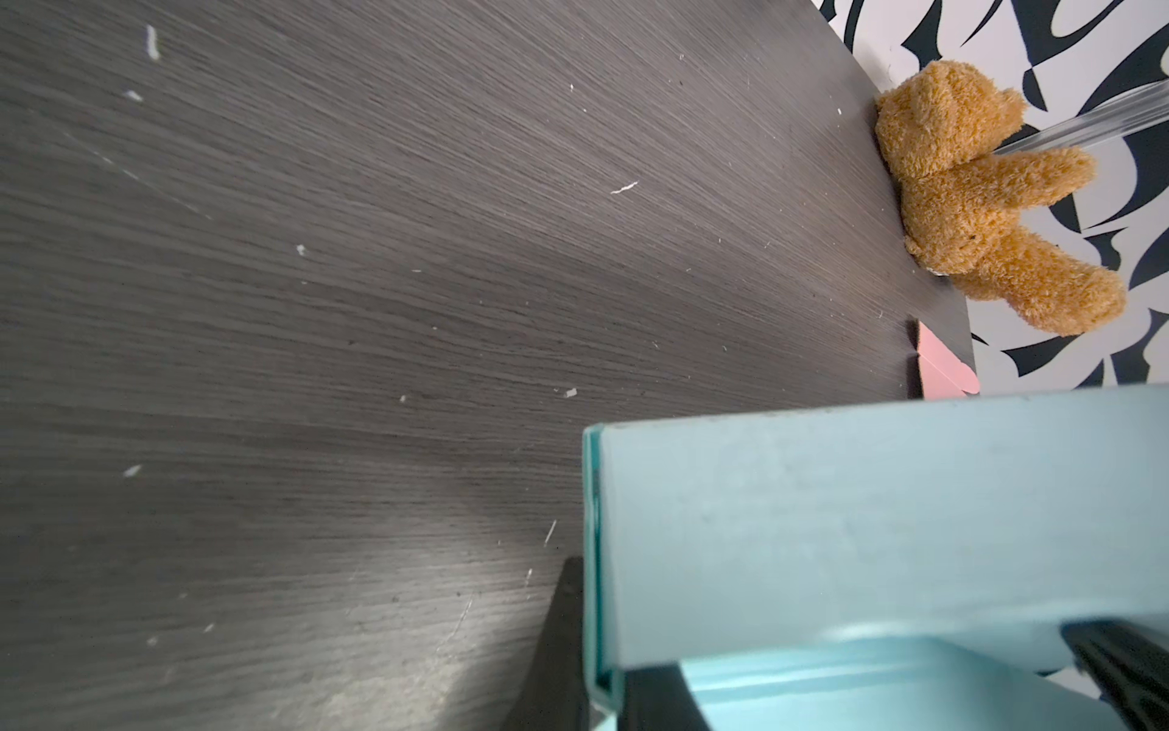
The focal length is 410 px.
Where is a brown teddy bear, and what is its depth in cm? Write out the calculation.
Position in the image: (947, 117)
Edge pixels: (963, 63), (1031, 325)
Size in pixels = √((1031 - 963)² + (325 - 63)²) = 271 px
True size ≈ 27.4 cm
Distance from the camera = focal length × true size / size in pixels = 410 × 27.4 / 271 = 41.5 cm
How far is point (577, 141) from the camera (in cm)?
21.9
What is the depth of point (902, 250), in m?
0.493
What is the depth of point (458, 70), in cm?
18.4
